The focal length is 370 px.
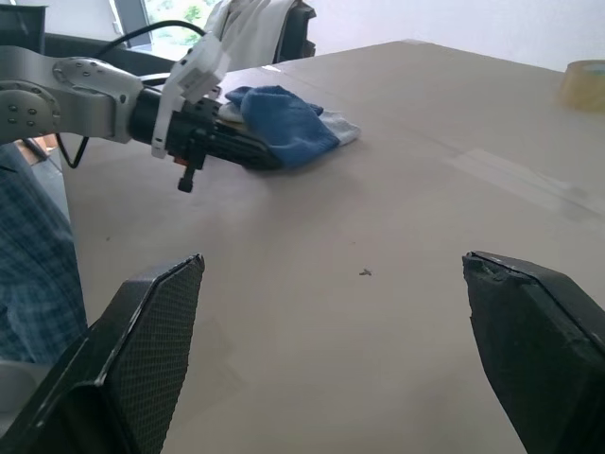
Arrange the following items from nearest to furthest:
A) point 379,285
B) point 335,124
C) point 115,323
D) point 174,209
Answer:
point 115,323 < point 379,285 < point 174,209 < point 335,124

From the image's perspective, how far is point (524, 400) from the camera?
0.072 m

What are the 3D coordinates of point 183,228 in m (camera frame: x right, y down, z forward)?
(-0.098, 0.001, 0.319)

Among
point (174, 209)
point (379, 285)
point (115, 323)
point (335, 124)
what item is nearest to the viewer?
point (115, 323)

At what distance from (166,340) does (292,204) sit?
0.879 ft

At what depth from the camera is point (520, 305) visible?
0.073m

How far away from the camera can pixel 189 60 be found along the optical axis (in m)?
0.304

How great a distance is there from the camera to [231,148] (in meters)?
0.365

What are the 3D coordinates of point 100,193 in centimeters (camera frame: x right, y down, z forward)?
(-19.9, -3.4, 37.3)

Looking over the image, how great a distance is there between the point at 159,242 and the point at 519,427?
28.1 cm

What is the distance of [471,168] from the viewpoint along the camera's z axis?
38.1 cm

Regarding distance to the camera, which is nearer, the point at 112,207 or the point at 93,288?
the point at 93,288

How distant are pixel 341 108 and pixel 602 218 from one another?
345 mm

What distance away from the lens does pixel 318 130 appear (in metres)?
0.428

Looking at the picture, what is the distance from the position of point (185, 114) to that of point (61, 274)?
0.476 metres

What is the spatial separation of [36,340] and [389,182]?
682mm

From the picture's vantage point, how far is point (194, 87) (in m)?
0.314

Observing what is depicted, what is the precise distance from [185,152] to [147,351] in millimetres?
289

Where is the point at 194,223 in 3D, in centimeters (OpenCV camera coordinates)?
(-9.0, -0.3, 32.4)

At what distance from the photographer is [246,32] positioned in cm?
107.8

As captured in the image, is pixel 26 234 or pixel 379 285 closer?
pixel 379 285

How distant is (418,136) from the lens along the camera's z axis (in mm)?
450

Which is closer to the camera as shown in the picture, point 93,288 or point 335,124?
point 93,288
